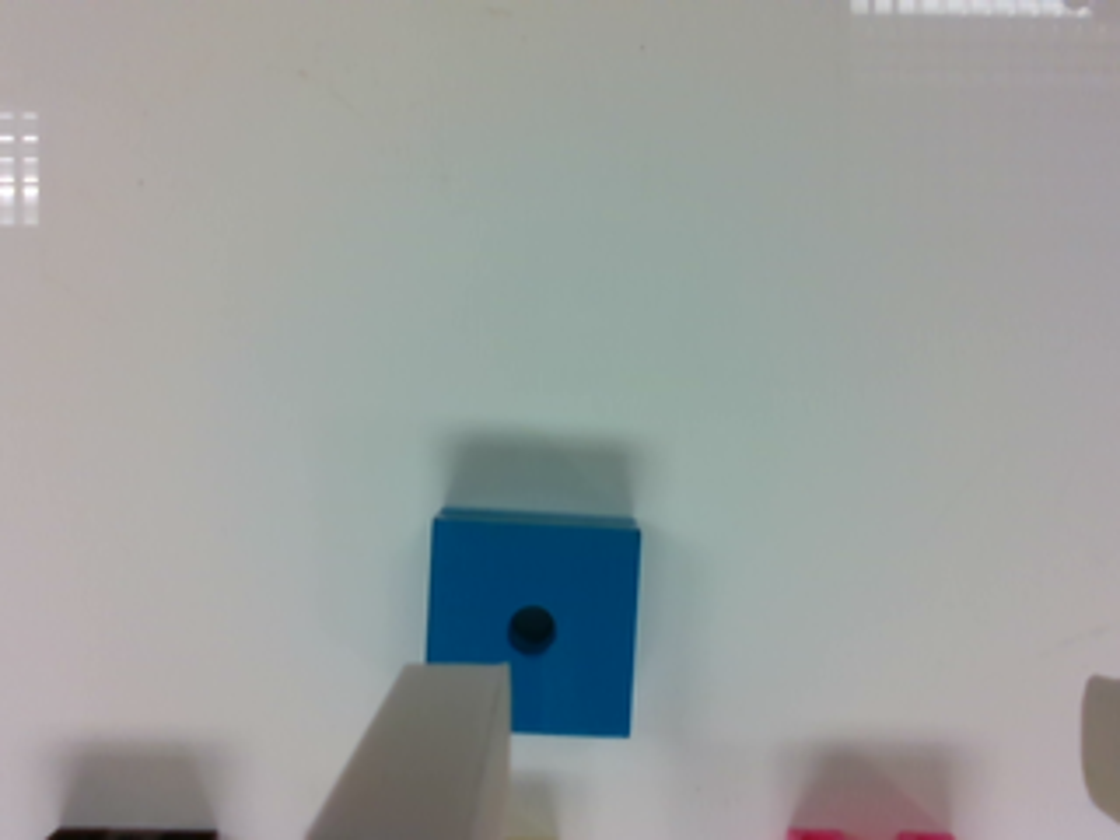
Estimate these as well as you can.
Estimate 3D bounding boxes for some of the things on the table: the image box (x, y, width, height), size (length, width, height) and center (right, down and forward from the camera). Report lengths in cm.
1. blue square block: [427, 508, 213, 230]; [7.3, 6.8, 2.8]; [-0.9, 6.7, 36.9] cm

